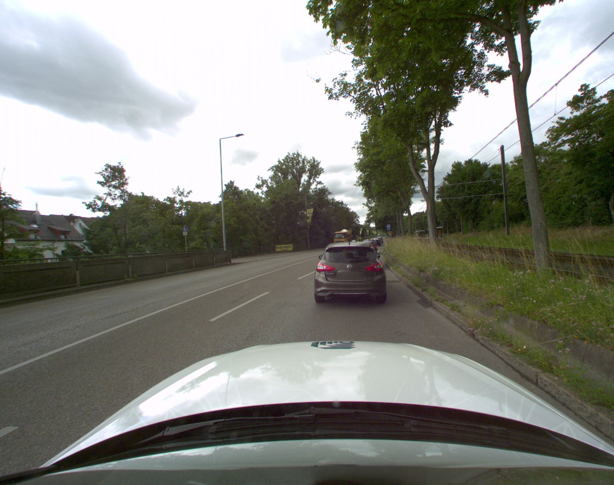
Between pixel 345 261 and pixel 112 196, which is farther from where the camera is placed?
pixel 112 196

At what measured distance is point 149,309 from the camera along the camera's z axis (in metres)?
6.66

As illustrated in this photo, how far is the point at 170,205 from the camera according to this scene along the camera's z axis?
1219 inches

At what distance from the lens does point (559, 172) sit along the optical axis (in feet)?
83.7

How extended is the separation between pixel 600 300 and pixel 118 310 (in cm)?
880

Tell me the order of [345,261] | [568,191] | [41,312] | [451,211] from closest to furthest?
1. [345,261]
2. [41,312]
3. [568,191]
4. [451,211]

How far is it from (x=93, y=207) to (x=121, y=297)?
1838 cm

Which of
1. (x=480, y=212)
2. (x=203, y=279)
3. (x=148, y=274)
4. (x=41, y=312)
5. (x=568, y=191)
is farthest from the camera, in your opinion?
(x=480, y=212)

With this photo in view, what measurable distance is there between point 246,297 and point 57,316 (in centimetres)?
399

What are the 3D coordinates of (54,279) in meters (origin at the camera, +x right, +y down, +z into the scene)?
(-7.98, 1.16, 9.19)

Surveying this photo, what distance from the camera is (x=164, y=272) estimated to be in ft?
45.9

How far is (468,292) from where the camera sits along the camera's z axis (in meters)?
5.09

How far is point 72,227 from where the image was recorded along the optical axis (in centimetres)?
5418

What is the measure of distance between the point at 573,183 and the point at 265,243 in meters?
34.6

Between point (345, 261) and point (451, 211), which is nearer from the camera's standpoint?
point (345, 261)

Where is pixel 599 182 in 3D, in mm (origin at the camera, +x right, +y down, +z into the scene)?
(19149, -3892, 15772)

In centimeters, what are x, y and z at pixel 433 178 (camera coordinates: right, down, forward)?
(628, -315, 1267)

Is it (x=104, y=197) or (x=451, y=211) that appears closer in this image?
(x=104, y=197)

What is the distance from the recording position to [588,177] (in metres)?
16.9

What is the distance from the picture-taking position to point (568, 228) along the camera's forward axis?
69.0 feet

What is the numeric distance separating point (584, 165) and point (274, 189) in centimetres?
4475

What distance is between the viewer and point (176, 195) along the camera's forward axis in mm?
31799

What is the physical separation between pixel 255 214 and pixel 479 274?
112ft
